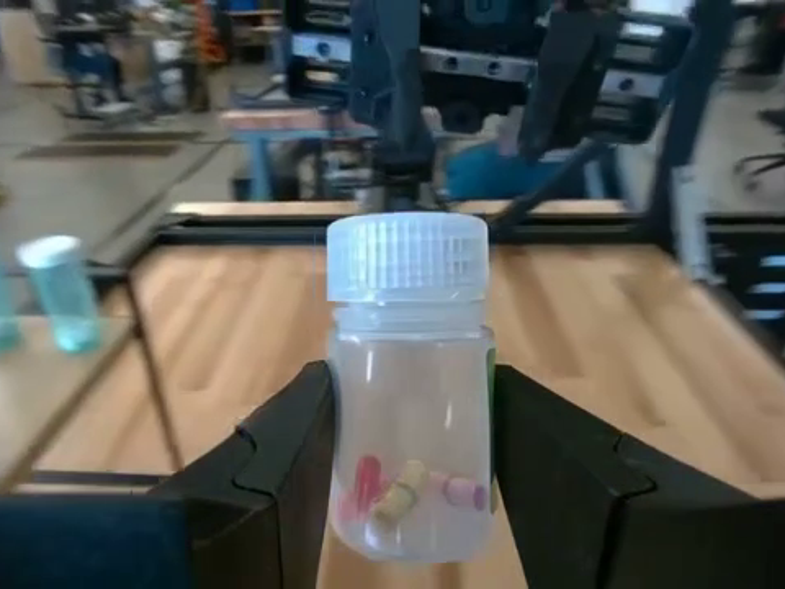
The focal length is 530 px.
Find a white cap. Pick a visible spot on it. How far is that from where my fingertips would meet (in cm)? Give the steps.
Where the fingertips would meet: pixel (420, 391), depth ≈ 11.0 cm
White cap: pixel (406, 256), depth ≈ 9.7 cm
Ahead = object depth - fingertip depth = 9.7 - 11.0 = -1.3 cm
Right of the fingertips ≈ -0.4 cm
Down from the fingertips ≈ -2.7 cm
Distance = √(ahead² + right² + down²) = √((-1.3)² + (-0.4)² + (-2.7)²) = 3.0 cm
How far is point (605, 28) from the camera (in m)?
0.226
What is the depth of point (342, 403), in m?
0.099
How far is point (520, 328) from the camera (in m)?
0.572
